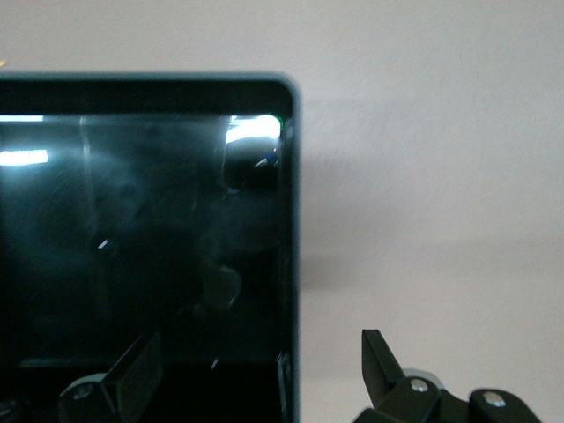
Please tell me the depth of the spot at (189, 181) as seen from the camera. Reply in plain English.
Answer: About 28.9 cm.
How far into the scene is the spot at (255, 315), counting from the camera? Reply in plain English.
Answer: Close to 31.0 cm.
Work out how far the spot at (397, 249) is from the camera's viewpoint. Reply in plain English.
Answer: Roughly 30.1 cm.
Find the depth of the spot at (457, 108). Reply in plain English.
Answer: I'd estimate 28.1 cm.
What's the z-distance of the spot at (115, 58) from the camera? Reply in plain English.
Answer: Maybe 26.9 cm.
